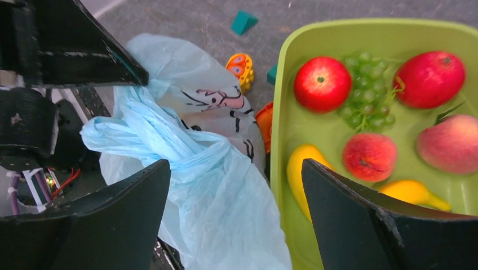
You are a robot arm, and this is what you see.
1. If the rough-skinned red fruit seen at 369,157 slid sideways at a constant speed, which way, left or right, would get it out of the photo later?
left
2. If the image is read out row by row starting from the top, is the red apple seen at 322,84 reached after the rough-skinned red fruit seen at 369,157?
no
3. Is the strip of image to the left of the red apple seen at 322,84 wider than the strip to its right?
yes
